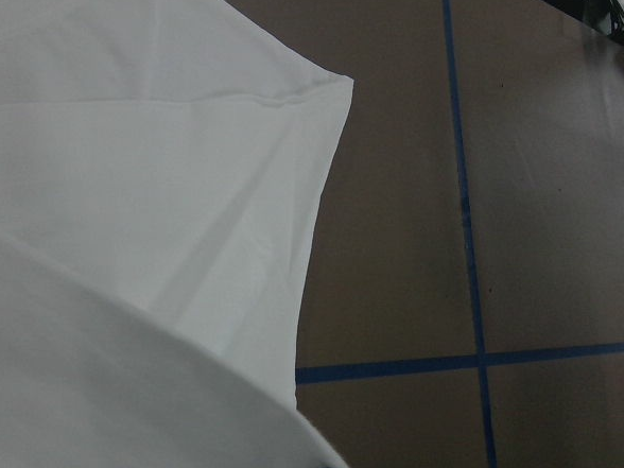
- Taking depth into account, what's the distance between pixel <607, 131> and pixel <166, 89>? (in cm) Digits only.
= 55.8
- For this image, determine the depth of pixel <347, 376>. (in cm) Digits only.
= 32.9
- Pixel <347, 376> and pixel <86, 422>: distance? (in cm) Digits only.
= 16.9
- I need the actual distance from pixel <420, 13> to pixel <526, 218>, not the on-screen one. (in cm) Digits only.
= 21.8
